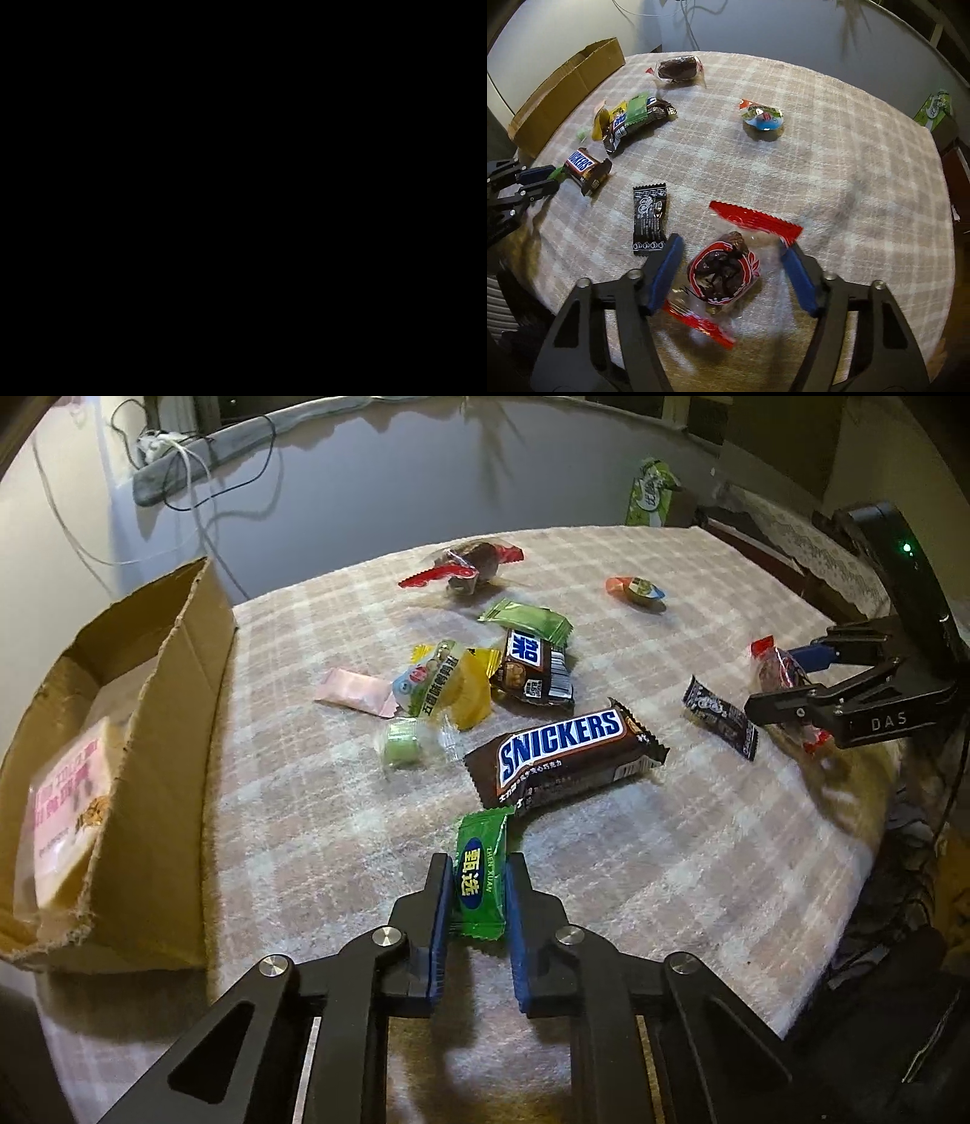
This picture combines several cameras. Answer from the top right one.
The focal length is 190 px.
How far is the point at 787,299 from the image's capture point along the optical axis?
0.103m

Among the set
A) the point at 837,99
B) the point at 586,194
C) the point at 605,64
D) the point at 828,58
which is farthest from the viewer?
the point at 828,58

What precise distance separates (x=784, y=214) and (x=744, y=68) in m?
0.207

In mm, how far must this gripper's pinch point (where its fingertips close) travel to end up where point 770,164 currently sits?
70

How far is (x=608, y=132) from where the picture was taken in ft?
0.527

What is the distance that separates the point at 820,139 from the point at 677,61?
18.5 centimetres

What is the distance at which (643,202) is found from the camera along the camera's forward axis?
12.6cm

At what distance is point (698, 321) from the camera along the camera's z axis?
87 mm

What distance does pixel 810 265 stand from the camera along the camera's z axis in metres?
0.081

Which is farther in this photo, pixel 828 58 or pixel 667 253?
pixel 828 58

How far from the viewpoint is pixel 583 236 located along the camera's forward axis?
4.81 inches

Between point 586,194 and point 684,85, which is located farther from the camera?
point 684,85

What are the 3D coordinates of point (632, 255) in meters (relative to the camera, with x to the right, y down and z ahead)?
(-0.072, 0.048, 0.118)

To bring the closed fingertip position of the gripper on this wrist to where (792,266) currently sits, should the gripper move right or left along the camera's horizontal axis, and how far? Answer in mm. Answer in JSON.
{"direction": "right", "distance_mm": 33}

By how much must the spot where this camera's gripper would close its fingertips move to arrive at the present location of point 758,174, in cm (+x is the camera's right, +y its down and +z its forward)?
(2.1, -4.9, 1.7)

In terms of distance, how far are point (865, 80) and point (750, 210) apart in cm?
72.8

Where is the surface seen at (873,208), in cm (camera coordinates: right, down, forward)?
(12.8, 1.7, 12.8)

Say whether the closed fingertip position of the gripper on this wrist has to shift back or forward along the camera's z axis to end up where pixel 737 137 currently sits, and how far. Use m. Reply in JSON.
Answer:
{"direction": "forward", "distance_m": 0.034}

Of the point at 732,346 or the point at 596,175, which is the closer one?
the point at 732,346

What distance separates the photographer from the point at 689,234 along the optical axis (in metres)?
0.125

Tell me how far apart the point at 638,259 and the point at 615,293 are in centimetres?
5.8

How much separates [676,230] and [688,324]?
0.066 metres

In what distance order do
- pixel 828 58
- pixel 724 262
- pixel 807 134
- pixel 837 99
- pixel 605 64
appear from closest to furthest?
pixel 724 262, pixel 807 134, pixel 837 99, pixel 605 64, pixel 828 58

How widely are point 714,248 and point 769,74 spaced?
231mm

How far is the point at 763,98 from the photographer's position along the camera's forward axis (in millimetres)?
187

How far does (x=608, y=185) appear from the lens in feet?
0.473

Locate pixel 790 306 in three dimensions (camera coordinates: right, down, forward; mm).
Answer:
(40, 77, 101)
